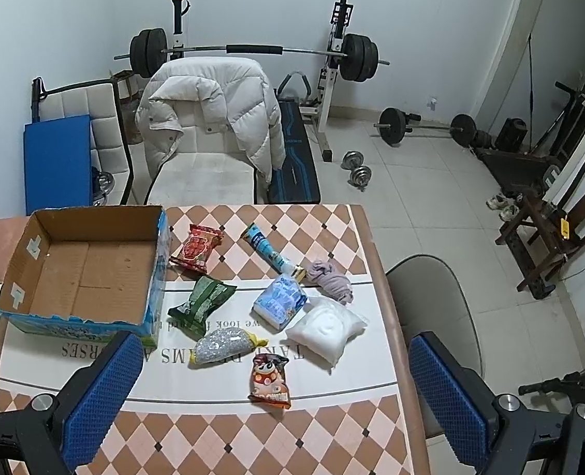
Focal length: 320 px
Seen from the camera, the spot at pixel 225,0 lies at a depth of 163.5 cm.
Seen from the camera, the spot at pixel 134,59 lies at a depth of 148.2 cm.
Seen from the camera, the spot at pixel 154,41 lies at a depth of 147.1 cm.
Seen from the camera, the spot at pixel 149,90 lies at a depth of 110.5 cm.
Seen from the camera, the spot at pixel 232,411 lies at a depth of 47.2 cm.
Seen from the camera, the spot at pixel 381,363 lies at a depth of 55.5 cm.
